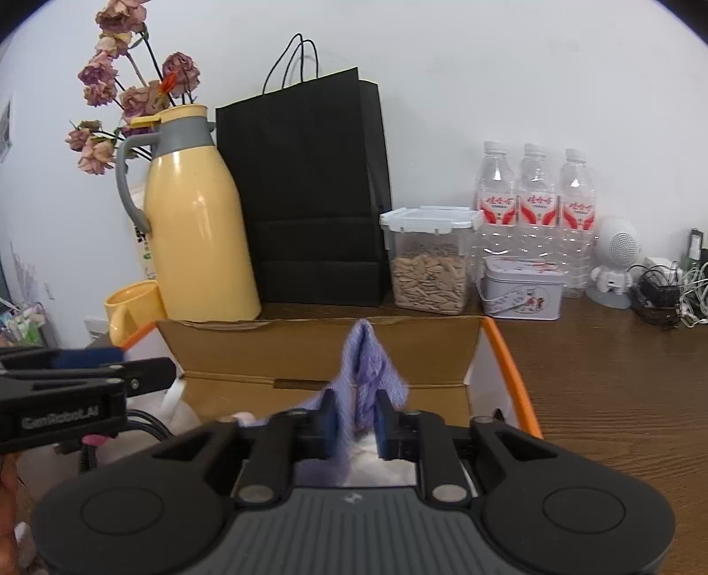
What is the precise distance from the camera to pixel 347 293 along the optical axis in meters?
0.469

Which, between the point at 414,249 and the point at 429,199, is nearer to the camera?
the point at 414,249

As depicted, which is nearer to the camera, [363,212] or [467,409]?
[467,409]

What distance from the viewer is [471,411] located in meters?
0.248

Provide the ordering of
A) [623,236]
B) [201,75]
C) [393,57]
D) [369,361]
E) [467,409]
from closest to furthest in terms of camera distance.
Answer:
[369,361] < [467,409] < [623,236] < [393,57] < [201,75]

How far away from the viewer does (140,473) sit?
0.054 metres

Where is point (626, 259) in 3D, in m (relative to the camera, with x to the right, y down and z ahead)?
(0.405, -0.090, 0.362)

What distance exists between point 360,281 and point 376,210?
0.328 feet

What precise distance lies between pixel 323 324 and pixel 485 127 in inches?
15.43

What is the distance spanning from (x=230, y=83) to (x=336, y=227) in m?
0.390

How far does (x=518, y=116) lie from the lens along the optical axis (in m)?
0.381

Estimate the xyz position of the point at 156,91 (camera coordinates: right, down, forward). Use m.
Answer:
(-0.294, -0.338, 0.332)

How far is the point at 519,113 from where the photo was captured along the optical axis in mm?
379

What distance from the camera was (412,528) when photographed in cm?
4.7

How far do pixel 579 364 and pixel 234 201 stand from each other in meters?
0.456

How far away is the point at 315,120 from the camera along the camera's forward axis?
14.87 inches

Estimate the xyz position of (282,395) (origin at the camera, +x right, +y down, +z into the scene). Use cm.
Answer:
(-6.8, 7.1, 29.6)

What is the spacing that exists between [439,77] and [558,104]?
0.189m

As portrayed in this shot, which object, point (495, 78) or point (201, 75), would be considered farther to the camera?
point (201, 75)

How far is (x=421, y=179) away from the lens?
1.566 ft

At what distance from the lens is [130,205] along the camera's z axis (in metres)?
0.307

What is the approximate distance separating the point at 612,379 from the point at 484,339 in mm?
170

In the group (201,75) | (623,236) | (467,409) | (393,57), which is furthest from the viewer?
(201,75)
